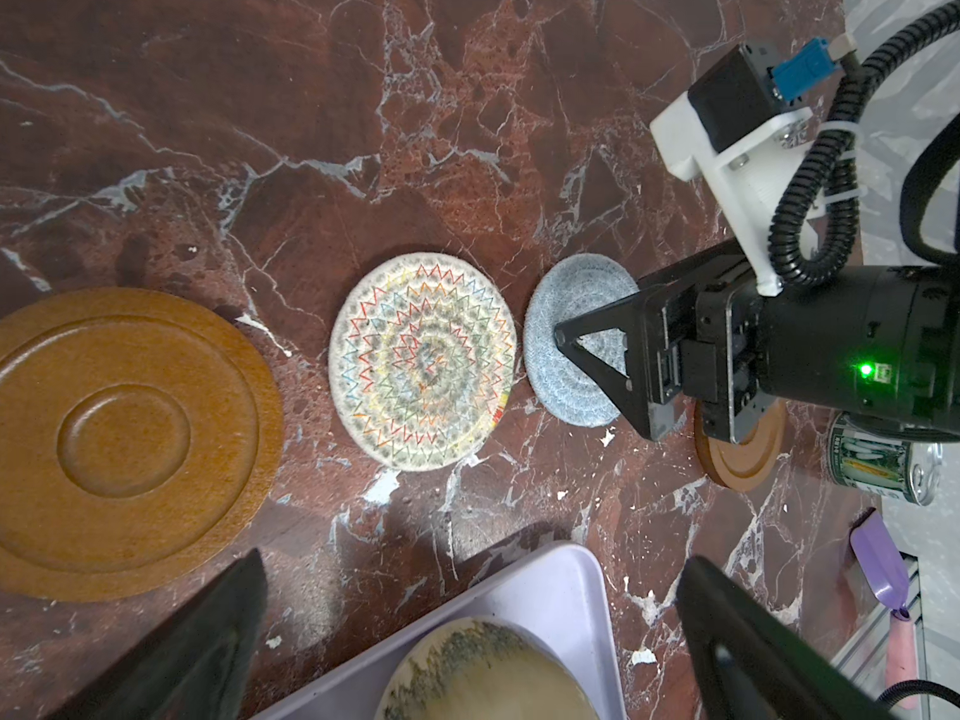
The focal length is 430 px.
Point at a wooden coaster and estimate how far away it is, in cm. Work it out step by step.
Position in the image: (99, 446)
Endpoints: (28, 306), (166, 581)
Size in the image = √((166 − 28)² + (581 − 306)²) = 308 px
Physical size ≈ 10.7 cm
Distance = focal length × physical size / size in the image = 430 × 10.7 / 308 = 14.9 cm
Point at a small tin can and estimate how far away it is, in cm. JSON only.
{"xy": [891, 468], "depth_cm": 39.1}
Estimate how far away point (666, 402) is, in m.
0.191
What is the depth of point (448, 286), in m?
0.227
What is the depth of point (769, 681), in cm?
6.7
